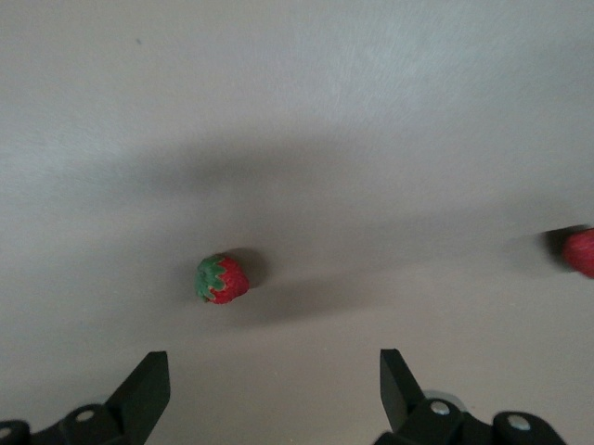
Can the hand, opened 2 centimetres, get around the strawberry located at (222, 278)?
No.
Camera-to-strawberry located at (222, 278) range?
22.3 centimetres.
